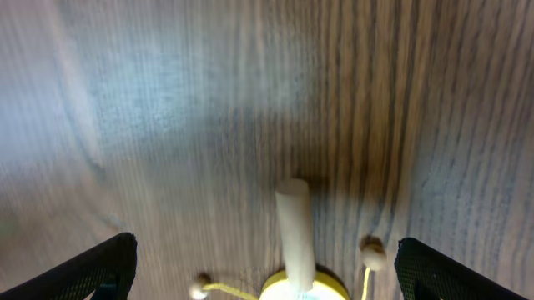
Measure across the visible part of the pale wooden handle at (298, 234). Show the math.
Actual span ≈ 1.5 cm
Endpoints: (281, 237), (312, 233)
Span in pixels = √((312 - 281)² + (237 - 233)²) = 31 px
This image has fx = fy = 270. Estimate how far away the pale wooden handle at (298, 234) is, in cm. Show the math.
Distance = focal length · actual span / span in pixels = 270 · 1.5 / 31 = 13.1 cm
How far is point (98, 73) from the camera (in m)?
0.138
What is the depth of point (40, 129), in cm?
15.7
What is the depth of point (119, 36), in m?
0.130
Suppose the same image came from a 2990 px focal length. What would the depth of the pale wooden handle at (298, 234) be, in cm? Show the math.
Distance = focal length · actual span / span in pixels = 2990 · 1.5 / 31 = 144.7 cm
